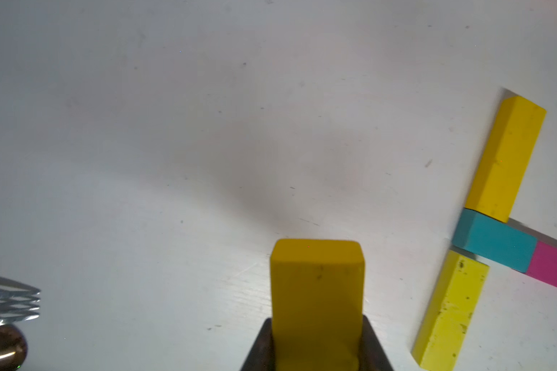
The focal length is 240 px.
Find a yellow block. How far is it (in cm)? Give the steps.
Location: (318, 268)
Endpoints: (272, 324), (362, 324)
Size in the image = 362 - 272 = 90 px
True size ≈ 2.9 cm
Distance from the camera = focal length × true size / size in the image = 240 × 2.9 / 90 = 7.7 cm
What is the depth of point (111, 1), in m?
0.163
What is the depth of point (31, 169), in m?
0.162
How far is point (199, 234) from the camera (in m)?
0.176
